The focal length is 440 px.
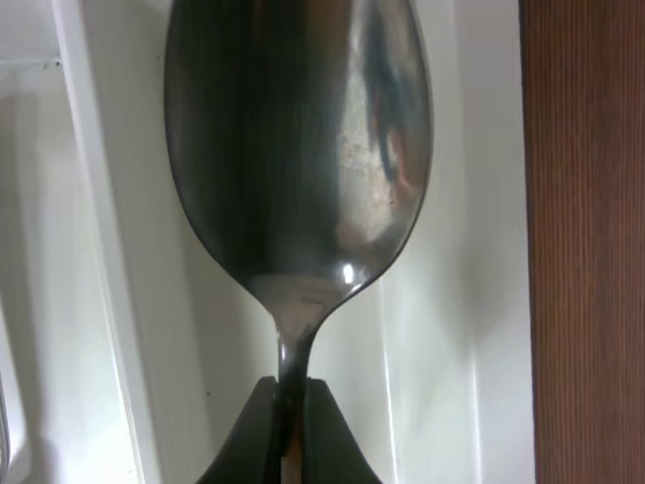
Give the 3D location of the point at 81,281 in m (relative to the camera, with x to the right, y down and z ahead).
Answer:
(-0.087, 0.014, 0.151)

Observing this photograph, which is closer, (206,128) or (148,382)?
(206,128)

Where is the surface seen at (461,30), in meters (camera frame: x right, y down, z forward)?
(0.041, -0.062, 0.131)

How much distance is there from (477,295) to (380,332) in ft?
0.178

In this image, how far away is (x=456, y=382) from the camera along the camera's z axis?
0.154 m

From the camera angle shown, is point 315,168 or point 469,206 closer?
point 315,168

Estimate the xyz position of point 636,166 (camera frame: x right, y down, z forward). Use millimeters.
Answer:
(147, -36, 215)

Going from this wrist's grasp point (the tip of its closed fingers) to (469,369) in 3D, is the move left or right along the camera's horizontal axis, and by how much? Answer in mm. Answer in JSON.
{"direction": "right", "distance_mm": 55}

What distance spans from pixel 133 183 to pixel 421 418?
0.464 ft

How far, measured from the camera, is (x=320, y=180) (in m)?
0.085

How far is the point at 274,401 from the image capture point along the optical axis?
0.263ft

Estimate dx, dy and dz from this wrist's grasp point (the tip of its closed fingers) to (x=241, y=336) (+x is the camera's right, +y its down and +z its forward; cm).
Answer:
(-2.4, 0.2, 7.1)

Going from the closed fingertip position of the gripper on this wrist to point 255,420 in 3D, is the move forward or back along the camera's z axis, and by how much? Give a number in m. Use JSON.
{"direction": "back", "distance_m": 0.023}

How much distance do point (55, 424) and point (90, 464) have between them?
0.020 metres

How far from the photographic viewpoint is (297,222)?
8.6 cm

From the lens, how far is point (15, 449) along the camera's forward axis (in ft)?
0.488

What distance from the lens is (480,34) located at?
13.2 cm

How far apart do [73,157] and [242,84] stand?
9.7 centimetres

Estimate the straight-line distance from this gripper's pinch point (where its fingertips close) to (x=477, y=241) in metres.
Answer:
0.080

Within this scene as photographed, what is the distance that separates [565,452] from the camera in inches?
8.55

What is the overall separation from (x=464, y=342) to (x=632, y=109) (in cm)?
14.9

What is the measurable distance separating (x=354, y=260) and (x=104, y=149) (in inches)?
2.91

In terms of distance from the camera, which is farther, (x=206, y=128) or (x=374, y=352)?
(x=374, y=352)

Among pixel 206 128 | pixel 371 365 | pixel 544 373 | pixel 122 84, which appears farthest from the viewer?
pixel 544 373

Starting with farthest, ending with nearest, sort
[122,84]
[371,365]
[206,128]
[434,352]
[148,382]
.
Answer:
[371,365], [434,352], [148,382], [122,84], [206,128]

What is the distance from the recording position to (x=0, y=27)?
12.3 centimetres

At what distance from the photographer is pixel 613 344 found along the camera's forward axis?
22.0 centimetres
